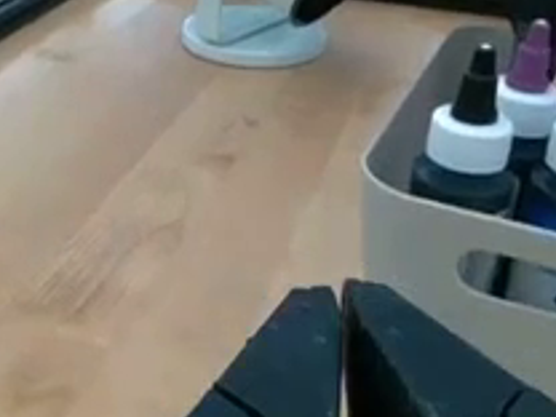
Estimate the camera's range to the spot at column 431, row 215. Use a full sentence.
Answer: The depth of the spot at column 431, row 215 is 27.8 cm.
What's the camera depth reading for the spot at column 370, row 33? Use a full sentence.
Answer: The camera is separated from the spot at column 370, row 33 by 65.2 cm.
Is it the spot at column 421, row 298 or the spot at column 156, row 249 that's closer to the camera? Use a full sentence.
Answer: Of the spot at column 421, row 298 and the spot at column 156, row 249, the shallower in depth is the spot at column 421, row 298.
which one is more distant the spot at column 260, row 209 or the spot at column 233, row 388
Use a full sentence.
Answer: When the spot at column 260, row 209 and the spot at column 233, row 388 are compared by camera distance, the farther is the spot at column 260, row 209.
From where this photo was taken, how far away is the spot at column 375, row 233? Use a full sentence.
Answer: By my estimate, the spot at column 375, row 233 is 29.4 cm from the camera.
Please compute the straight-line distance between the spot at column 156, row 249 and the spot at column 370, row 33. Use a full sentence.
Answer: distance from the spot at column 156, row 249 to the spot at column 370, row 33 is roughly 32.8 cm
